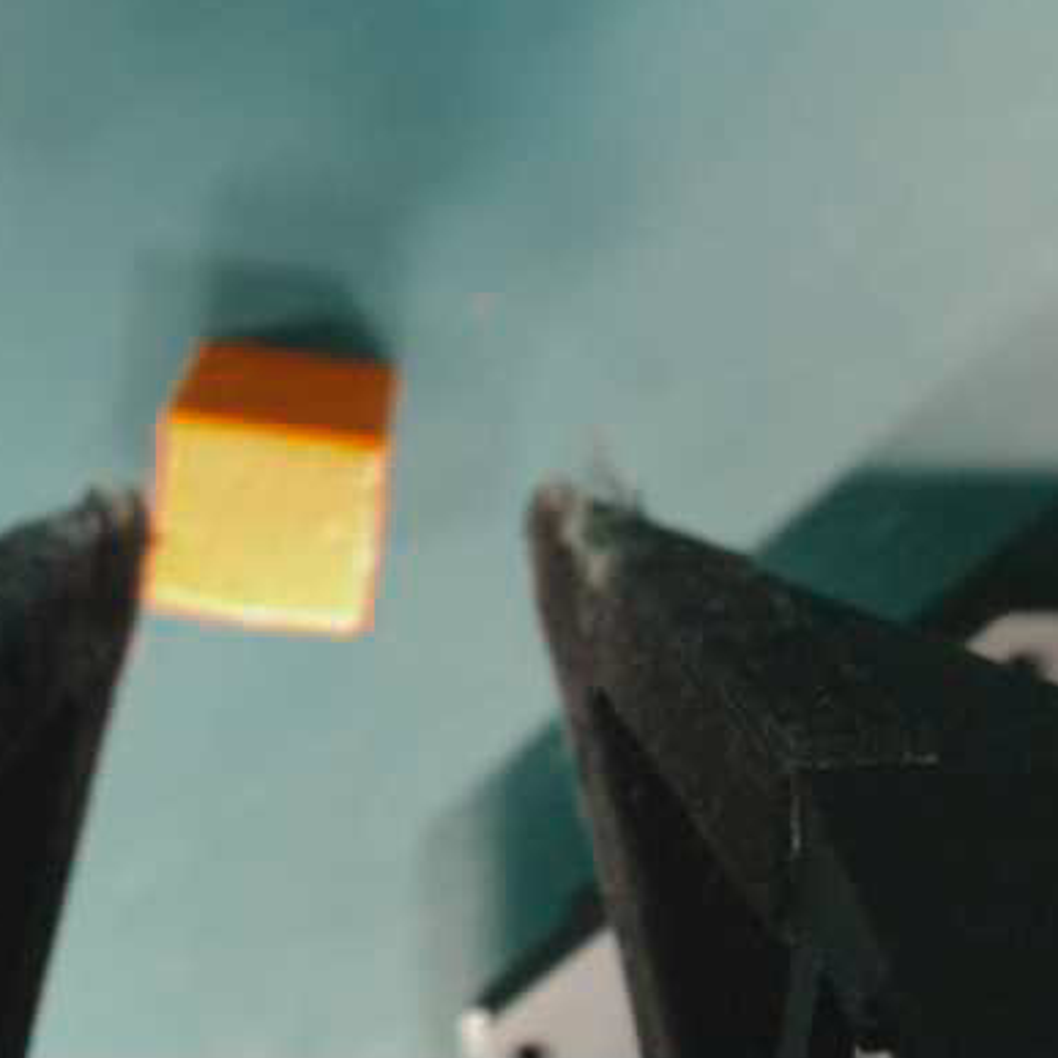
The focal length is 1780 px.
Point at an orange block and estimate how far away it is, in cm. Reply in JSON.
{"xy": [274, 436], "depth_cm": 19.7}
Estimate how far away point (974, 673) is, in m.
0.098
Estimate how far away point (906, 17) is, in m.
0.207
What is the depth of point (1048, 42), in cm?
20.7
